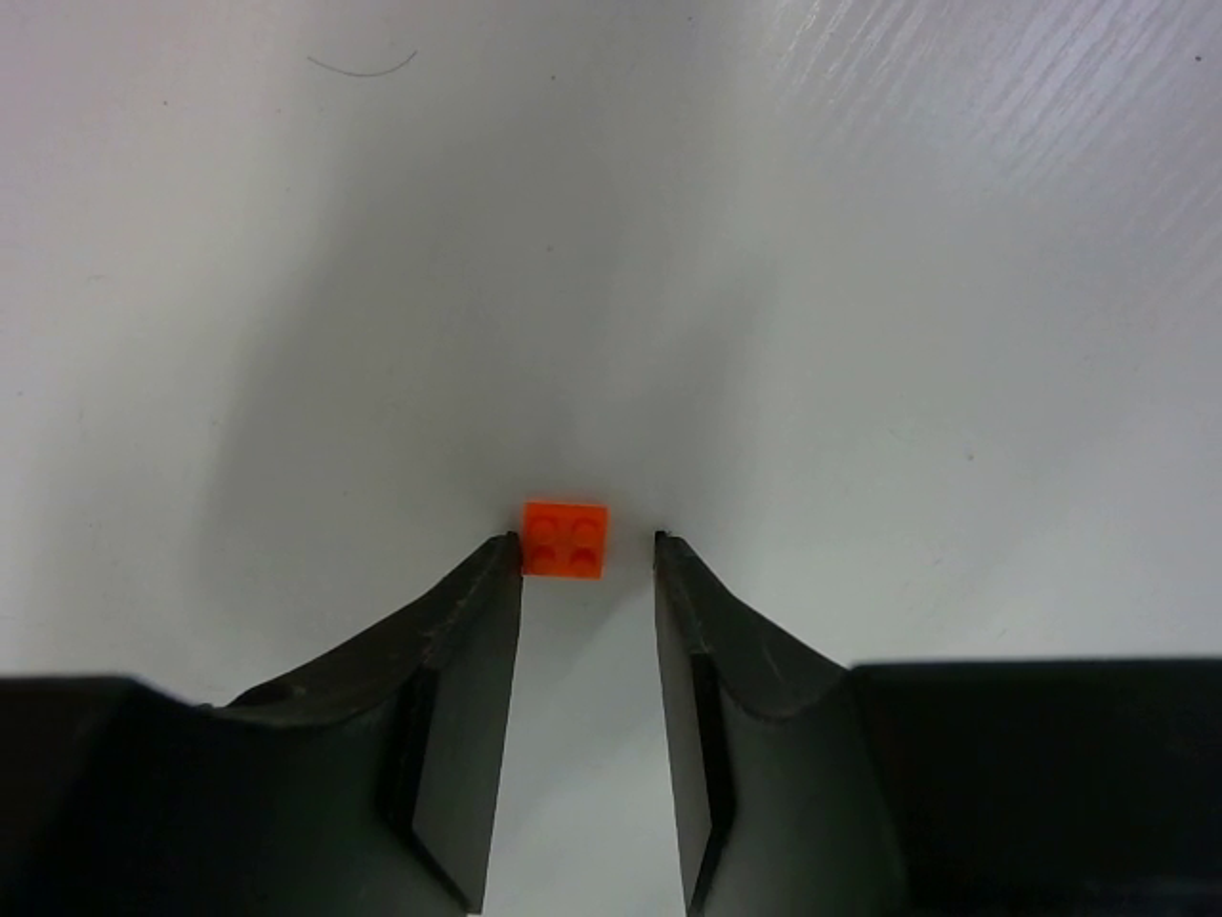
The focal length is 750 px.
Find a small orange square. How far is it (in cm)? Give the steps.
Position in the image: (562, 533)
Edges: (521, 537), (603, 543)
Size in pixels = √((603 - 521)² + (543 - 537)²) = 82 px
Actual size ≈ 1.6 cm
Depth = focal length · actual size / size in pixels = 750 · 1.6 / 82 = 14.6 cm
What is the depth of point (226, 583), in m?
0.154
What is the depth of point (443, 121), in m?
0.108
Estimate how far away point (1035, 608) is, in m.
0.161
